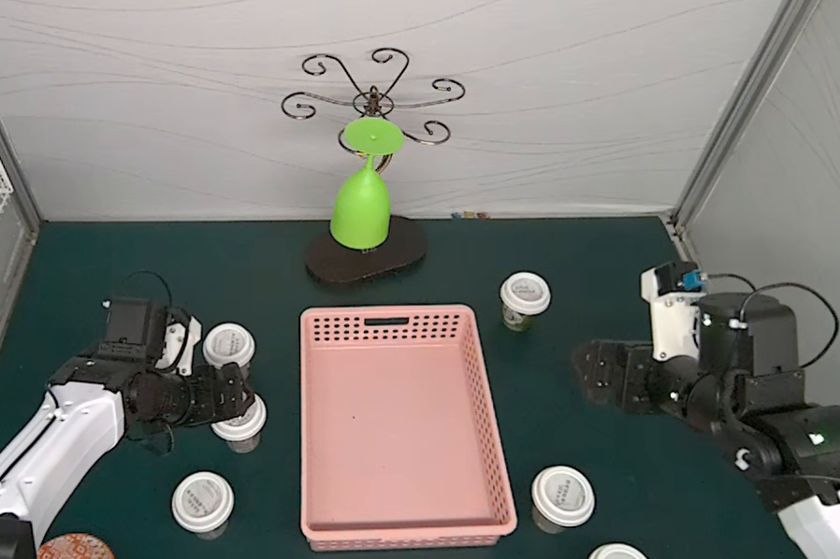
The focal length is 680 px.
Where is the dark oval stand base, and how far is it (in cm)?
(329, 263), 117.0 cm
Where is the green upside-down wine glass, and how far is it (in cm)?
(360, 206), 92.4 cm
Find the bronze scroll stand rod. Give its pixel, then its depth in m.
(381, 108), 0.939 m
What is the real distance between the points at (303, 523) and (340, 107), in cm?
54.5
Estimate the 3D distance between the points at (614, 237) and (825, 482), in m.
0.801
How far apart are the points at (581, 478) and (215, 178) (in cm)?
74.4
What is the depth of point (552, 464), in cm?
85.4
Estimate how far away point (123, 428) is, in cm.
62.5
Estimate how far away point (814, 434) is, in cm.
48.5
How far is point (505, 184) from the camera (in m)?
1.215
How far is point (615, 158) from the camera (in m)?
1.181
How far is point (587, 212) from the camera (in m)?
1.261
